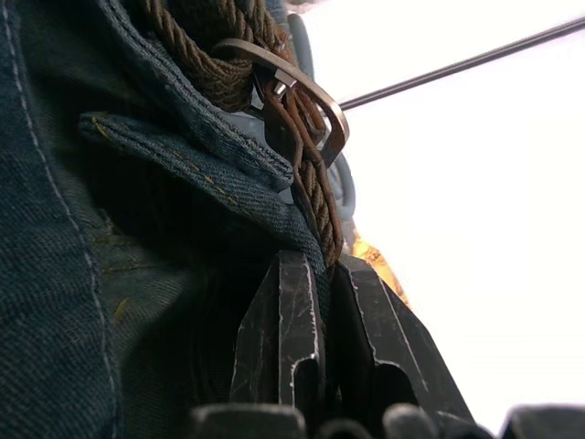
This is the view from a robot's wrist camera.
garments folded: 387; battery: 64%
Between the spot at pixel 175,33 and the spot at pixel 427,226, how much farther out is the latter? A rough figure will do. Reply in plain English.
Just about 69 centimeters.
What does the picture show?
A close-up of dark blue denim and a brown braided belt with a metal buckle, with black gripper fingers at the denim's edge.
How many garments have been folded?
387 garments have been folded.
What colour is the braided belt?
Brown
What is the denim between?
The black gripper fingers
